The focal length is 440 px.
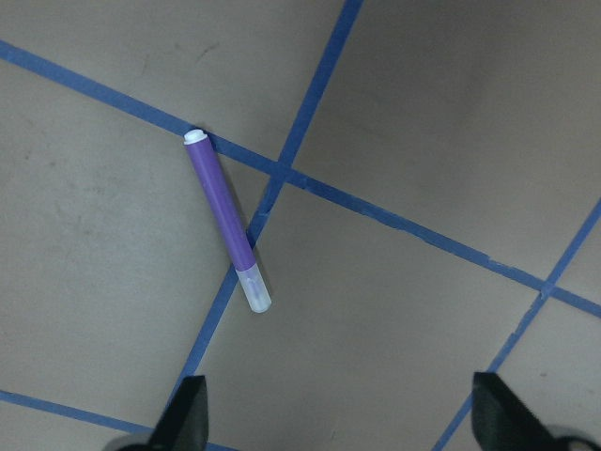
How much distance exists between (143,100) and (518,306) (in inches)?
12.76

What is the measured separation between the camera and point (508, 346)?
0.37 m

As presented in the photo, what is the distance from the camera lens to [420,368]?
36.8 cm

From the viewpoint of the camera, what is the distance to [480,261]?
0.34 m

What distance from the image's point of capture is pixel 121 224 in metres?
0.29

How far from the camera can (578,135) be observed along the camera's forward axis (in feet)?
1.03

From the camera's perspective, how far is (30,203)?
280 millimetres

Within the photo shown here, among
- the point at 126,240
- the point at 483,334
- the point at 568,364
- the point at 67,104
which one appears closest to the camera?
the point at 67,104

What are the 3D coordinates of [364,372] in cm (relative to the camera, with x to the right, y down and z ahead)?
(5.1, 12.0, 36.1)

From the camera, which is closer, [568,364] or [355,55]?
[355,55]

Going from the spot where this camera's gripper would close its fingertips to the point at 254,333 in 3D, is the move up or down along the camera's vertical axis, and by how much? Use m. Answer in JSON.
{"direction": "down", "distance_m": 0.024}

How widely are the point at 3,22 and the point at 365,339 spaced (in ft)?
1.05

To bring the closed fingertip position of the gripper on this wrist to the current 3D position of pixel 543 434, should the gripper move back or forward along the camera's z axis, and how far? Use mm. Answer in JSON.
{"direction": "back", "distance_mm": 50}

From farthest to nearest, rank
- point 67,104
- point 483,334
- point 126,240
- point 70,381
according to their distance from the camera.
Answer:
point 483,334, point 70,381, point 126,240, point 67,104

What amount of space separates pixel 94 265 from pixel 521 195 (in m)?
0.31

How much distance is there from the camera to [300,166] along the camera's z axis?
29.4 cm

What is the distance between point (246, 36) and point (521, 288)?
0.927 ft

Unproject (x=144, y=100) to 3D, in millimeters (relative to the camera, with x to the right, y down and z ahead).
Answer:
(-98, -78, 268)

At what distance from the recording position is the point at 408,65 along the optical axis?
28.1 cm

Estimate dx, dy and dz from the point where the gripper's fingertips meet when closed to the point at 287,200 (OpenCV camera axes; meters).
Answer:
(-0.023, -0.076, 0.141)

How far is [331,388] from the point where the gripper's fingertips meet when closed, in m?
0.22

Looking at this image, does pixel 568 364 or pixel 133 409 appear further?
pixel 568 364

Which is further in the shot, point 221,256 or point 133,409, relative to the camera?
point 133,409

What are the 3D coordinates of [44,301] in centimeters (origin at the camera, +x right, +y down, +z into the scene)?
(-18.1, 5.2, 30.4)

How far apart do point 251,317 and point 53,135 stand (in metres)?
0.18

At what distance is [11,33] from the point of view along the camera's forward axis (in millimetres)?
246

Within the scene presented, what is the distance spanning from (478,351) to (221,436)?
22.8 cm
